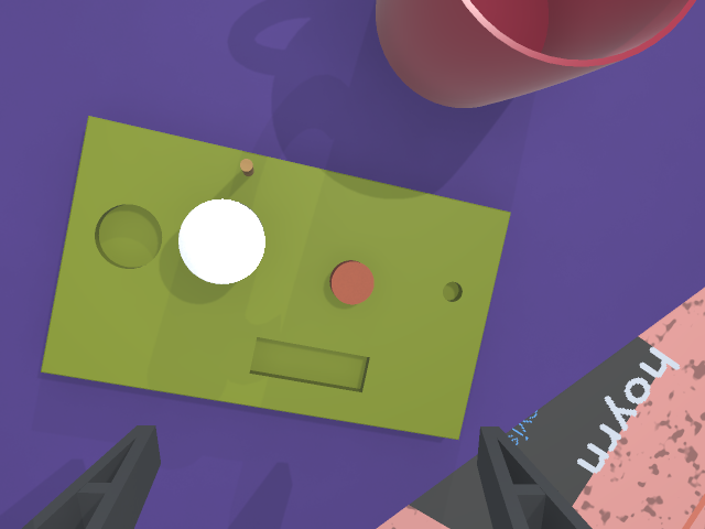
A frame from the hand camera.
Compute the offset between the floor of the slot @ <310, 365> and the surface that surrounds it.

0.5 centimeters.

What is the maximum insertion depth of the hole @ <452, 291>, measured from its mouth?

0.5 centimeters.

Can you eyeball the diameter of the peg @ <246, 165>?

0.4 centimeters.

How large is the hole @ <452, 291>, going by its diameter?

0.9 centimeters.

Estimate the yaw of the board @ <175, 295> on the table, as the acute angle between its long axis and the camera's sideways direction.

12 degrees.

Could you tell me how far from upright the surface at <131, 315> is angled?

90 degrees.

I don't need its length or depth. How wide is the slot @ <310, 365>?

1.6 centimeters.

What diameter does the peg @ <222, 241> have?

3.2 centimeters.

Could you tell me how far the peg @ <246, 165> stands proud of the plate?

3.7 centimeters.

